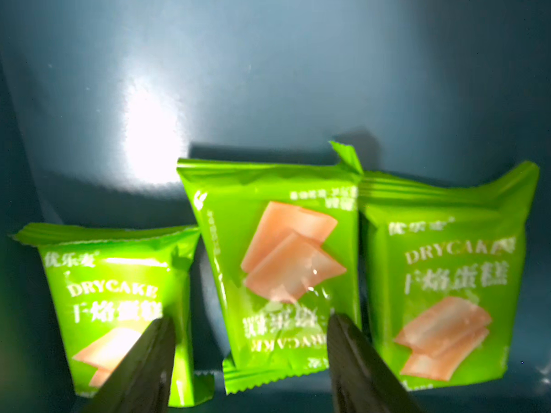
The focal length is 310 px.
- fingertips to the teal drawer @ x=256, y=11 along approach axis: 3 cm
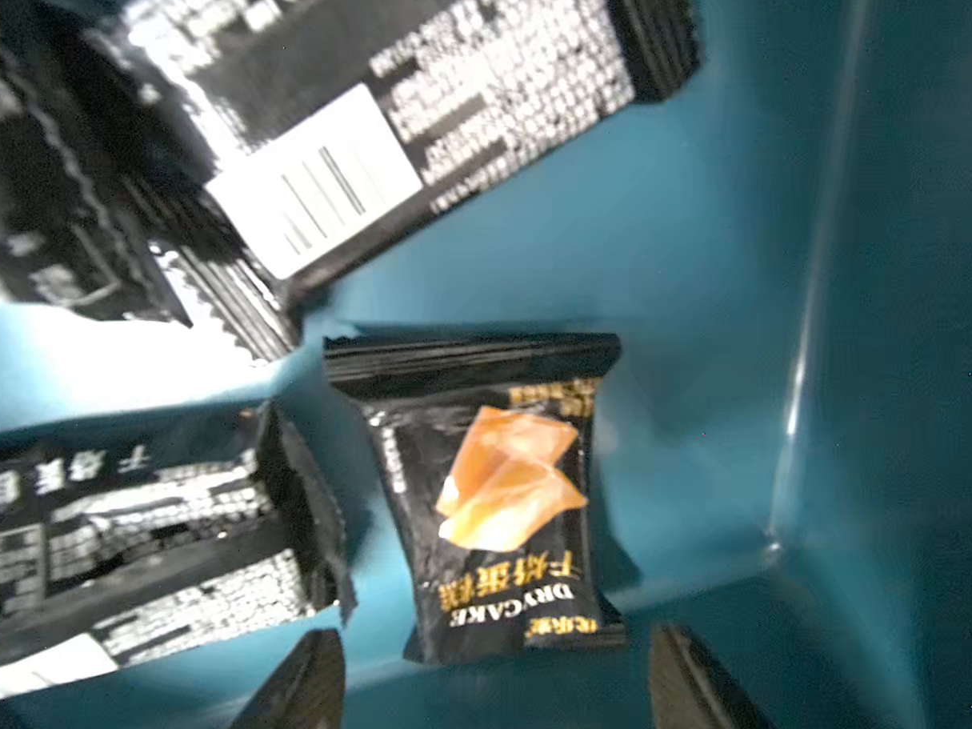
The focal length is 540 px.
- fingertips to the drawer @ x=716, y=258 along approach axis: 5 cm
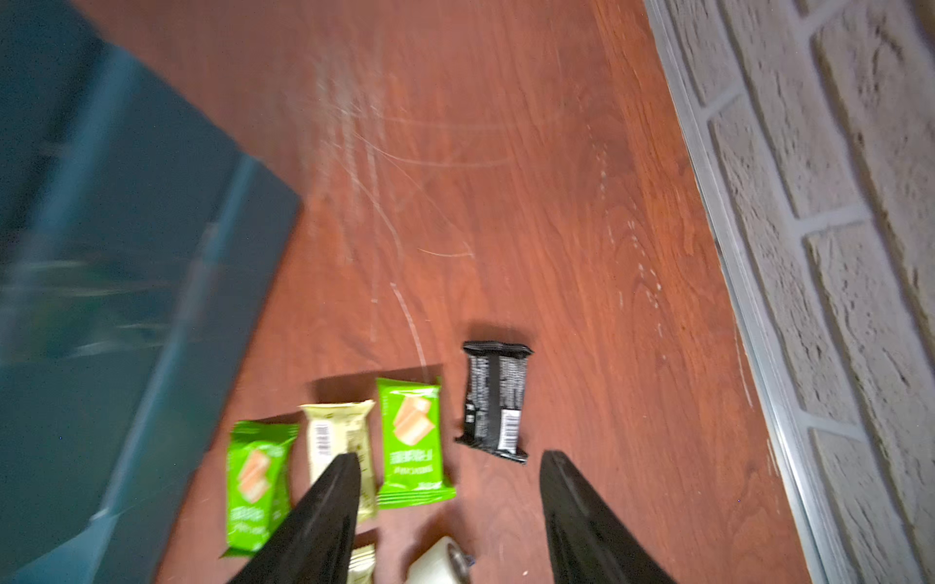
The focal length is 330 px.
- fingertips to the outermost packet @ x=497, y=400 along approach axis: 11 cm
